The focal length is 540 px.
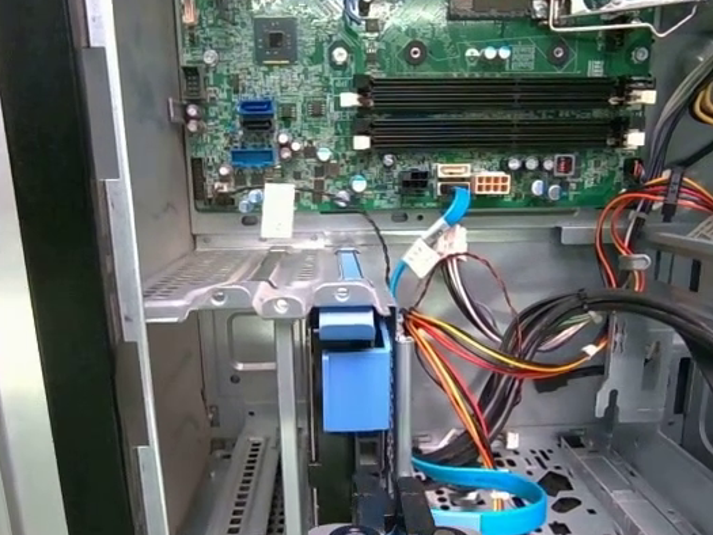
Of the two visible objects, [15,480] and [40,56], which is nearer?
[40,56]

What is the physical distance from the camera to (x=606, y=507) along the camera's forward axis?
270 millimetres

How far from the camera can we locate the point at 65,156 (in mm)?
133

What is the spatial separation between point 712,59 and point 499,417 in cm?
21.5

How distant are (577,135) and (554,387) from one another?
0.499 feet

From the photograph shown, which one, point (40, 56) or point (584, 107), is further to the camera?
point (584, 107)

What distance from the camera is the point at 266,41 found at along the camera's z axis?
0.28 metres

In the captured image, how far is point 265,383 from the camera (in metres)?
0.33

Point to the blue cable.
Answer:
(531, 511)

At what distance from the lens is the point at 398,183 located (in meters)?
0.29

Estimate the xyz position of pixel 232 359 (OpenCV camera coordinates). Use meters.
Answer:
(-0.075, 0.056, 0.322)

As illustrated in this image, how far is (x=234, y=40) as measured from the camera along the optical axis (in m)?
0.28

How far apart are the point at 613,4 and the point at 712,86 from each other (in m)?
0.08

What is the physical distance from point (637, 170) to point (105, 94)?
26.2 cm

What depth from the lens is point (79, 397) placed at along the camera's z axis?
144 mm

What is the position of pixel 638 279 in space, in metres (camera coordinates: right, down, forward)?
(0.151, 0.006, 0.287)

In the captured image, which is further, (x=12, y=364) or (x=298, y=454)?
(x=12, y=364)

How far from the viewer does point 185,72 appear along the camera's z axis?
271mm
